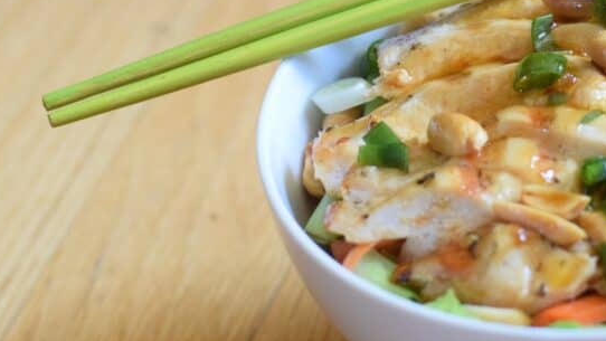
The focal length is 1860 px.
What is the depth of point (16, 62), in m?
0.538
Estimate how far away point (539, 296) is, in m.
0.358
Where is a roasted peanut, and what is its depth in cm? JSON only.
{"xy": [604, 48], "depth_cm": 38.9}
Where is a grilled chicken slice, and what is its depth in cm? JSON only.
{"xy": [417, 204], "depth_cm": 37.0}
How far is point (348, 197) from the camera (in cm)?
38.1
